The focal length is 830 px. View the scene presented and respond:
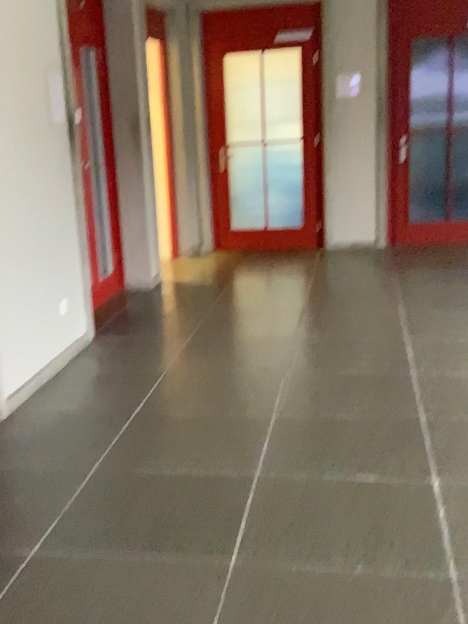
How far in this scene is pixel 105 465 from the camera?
3.52 metres

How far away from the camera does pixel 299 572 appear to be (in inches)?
105

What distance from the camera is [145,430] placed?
12.8 ft

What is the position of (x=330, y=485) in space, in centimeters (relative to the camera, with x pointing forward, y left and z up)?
(328, -37, -68)

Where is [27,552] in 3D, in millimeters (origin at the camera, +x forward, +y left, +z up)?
(2821, 704, -818)

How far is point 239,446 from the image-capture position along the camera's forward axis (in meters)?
3.69

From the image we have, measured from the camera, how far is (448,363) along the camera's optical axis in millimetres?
4754

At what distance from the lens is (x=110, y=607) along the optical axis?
2.49 metres

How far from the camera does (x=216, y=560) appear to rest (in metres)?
2.73

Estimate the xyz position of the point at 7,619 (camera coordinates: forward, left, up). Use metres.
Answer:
(2.44, 0.67, -0.91)

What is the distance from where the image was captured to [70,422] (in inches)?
160

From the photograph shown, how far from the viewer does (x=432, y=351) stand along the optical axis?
4.98m
